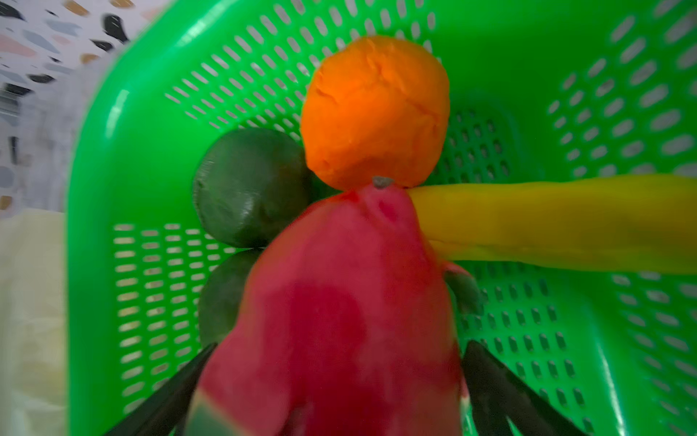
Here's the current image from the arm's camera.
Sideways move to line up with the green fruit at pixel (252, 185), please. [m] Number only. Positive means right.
-0.045
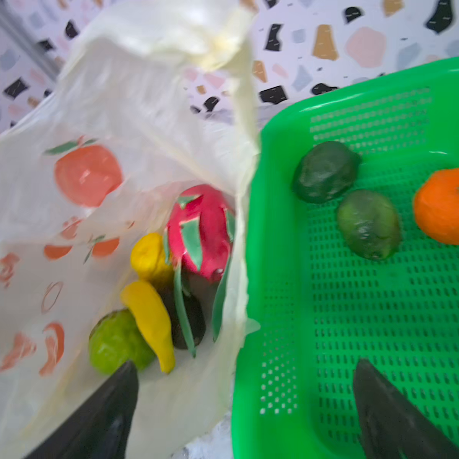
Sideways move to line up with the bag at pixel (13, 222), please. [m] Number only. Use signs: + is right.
-0.187
